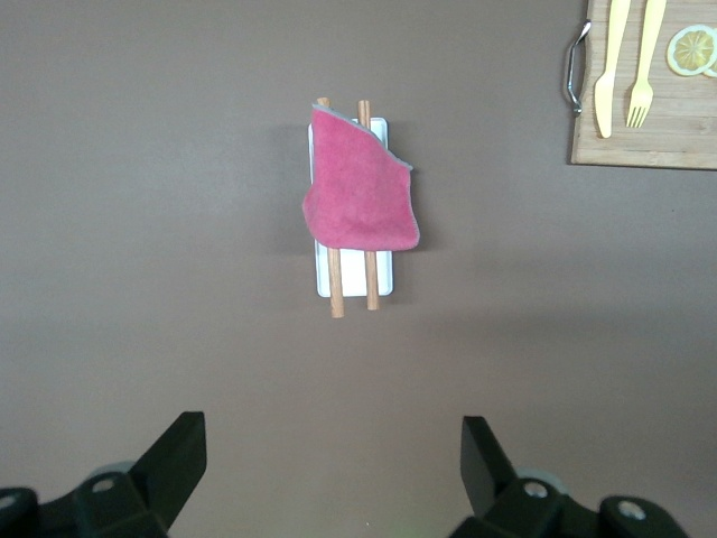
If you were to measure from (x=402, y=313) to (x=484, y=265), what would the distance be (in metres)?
0.133

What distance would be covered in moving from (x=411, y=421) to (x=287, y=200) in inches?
14.57

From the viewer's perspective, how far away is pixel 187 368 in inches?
25.43

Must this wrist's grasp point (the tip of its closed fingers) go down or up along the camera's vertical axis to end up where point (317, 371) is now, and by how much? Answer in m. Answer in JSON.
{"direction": "down", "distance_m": 0.082}

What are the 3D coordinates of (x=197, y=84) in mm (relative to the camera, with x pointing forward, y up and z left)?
(591, 259, 225)

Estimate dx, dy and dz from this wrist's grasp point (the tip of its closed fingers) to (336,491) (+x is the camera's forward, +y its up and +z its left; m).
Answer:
(0.499, -0.272, 0.029)

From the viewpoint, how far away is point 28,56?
59.4cm

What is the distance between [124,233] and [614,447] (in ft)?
2.560

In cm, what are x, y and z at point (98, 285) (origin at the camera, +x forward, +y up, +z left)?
(63.4, -1.7, 38.9)

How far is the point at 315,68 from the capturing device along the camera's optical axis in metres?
0.583

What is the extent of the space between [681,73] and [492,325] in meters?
0.405

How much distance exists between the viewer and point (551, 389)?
2.057ft

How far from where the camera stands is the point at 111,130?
604 mm

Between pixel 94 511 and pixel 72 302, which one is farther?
pixel 72 302

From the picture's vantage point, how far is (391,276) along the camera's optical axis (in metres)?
0.604

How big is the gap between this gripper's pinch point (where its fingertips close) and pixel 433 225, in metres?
0.471

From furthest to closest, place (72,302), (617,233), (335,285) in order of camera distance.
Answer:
(72,302)
(617,233)
(335,285)

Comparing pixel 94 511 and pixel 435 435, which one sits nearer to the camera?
pixel 94 511

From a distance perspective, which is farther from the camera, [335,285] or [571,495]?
[571,495]

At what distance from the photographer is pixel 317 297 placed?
62.5 cm

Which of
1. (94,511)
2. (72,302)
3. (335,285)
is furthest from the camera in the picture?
(72,302)

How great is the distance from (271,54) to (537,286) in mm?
484

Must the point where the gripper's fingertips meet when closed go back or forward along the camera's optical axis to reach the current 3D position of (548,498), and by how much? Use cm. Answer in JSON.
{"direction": "back", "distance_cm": 6.3}

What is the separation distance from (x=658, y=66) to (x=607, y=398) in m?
0.453

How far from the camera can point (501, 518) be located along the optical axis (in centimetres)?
9.1

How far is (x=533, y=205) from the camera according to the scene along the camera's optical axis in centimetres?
59.4

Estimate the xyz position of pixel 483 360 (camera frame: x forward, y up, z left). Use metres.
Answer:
(0.626, -0.125, -0.175)
